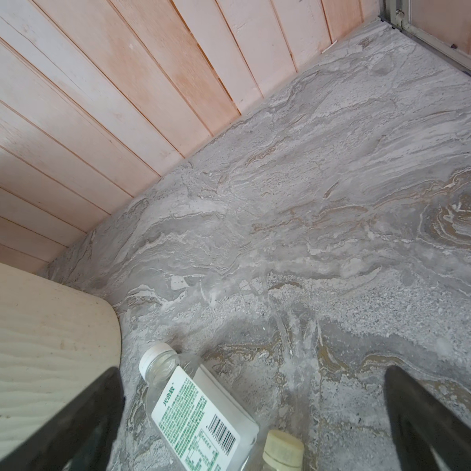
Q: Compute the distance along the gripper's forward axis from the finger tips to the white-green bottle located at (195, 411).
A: 9 cm
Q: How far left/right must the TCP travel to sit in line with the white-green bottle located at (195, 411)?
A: 5 cm left
